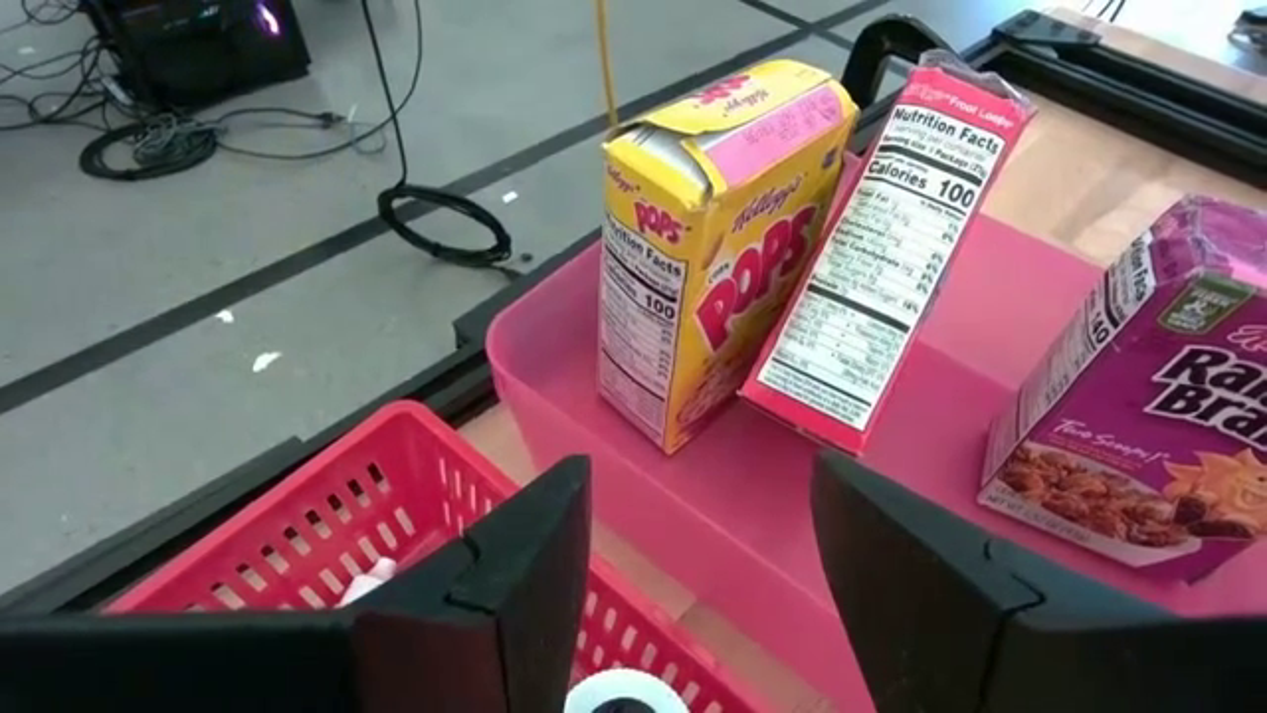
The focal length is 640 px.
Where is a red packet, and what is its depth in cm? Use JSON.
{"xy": [872, 260], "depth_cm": 19.4}
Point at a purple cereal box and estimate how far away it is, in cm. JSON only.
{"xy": [1149, 387], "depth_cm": 18.4}
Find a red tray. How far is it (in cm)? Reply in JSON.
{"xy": [319, 545], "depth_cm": 18.9}
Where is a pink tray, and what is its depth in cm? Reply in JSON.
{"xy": [596, 405], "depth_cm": 26.6}
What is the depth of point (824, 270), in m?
0.199
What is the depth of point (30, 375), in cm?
124.4
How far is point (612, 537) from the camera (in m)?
0.233
